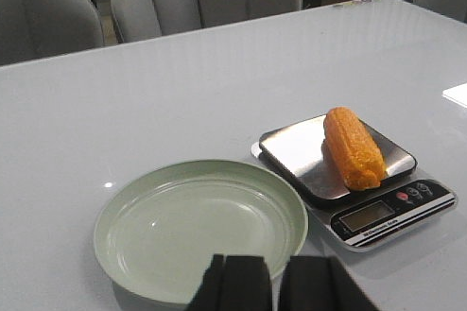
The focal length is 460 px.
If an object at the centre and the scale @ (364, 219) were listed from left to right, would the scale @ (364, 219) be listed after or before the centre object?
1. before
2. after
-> 2
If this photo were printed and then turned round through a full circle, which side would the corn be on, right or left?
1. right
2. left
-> 1
